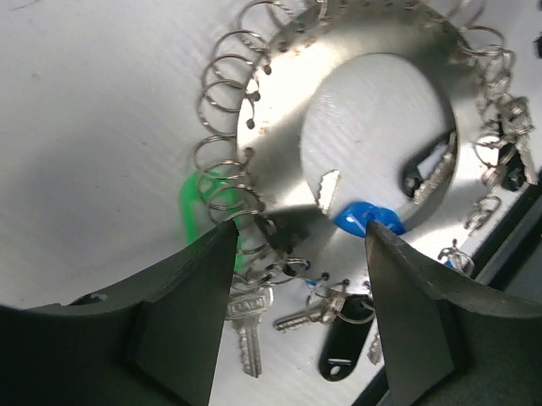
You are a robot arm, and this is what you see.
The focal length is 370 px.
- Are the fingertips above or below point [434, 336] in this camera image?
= above
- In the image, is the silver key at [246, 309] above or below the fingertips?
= below
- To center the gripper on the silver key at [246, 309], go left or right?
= left
